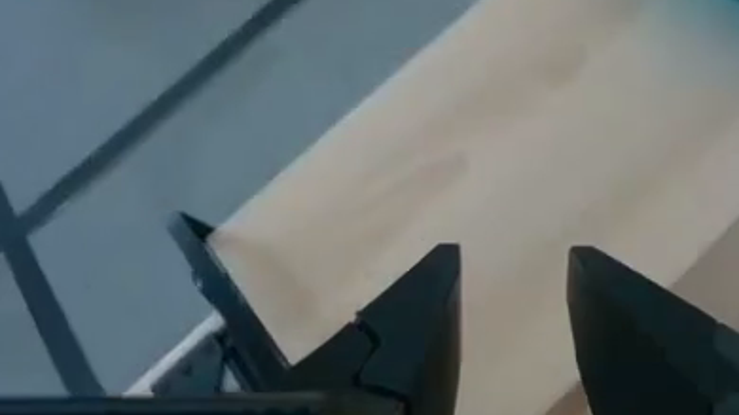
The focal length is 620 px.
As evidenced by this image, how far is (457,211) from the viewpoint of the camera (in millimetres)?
320

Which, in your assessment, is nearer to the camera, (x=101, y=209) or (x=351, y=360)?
(x=351, y=360)

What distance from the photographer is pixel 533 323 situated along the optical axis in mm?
289

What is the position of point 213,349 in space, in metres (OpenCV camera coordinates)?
(-0.114, 0.105, 0.488)

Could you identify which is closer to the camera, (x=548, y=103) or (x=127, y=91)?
(x=548, y=103)

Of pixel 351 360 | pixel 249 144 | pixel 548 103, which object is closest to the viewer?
pixel 351 360

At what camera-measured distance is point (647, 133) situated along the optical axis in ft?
0.976

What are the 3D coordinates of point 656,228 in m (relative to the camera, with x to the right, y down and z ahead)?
(0.139, 0.011, 0.282)

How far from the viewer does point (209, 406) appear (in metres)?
0.038

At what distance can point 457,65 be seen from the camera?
0.347 metres

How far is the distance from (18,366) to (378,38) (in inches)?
45.19

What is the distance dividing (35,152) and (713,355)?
6.499 feet

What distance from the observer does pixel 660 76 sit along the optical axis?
30.4 cm

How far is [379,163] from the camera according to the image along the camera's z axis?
0.344 metres

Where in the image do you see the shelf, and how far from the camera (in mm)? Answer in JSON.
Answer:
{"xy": [607, 137], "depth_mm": 304}

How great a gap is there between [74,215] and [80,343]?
33.5 centimetres

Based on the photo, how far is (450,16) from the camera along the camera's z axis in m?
1.513

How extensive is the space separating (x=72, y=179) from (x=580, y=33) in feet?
5.410
